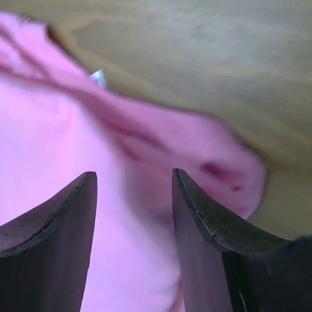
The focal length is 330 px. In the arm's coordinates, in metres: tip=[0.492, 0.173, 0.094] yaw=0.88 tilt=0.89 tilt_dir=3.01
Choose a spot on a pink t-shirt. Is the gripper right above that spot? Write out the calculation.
Pink t-shirt: at (18, 149)
Where the gripper would land: (182, 156)
Offset right in the image ~ -0.128 m
Offset up in the image ~ -0.006 m, after correcting for the viewing angle (in raw pixels, the point is above the landing spot)
Image right, in the arm's axes = (cos(yaw), sin(yaw)) = (cos(0.88), sin(0.88)) = (0.637, 0.771)
Image up, in the arm's axes = (-sin(yaw), cos(yaw)) = (-0.771, 0.637)
Move = offset right * image right + offset up * image up = -0.128 * (0.637, 0.771) + (-0.006) * (-0.771, 0.637) = (-0.077, -0.103) m
Target = tip + move = (0.492, 0.173) + (-0.077, -0.103) = (0.415, 0.070) m
Distance to move = sqrt((-0.077)**2 + (-0.103)**2) = 0.129 m
Lined up (within 0.02 m)? 0.129 >= 0.02, so no
